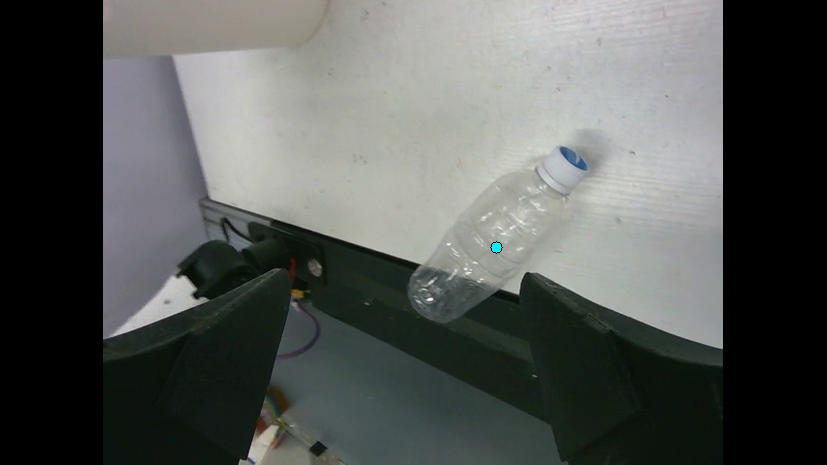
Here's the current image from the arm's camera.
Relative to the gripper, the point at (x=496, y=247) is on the right.
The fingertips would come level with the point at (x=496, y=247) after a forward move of 11 cm.
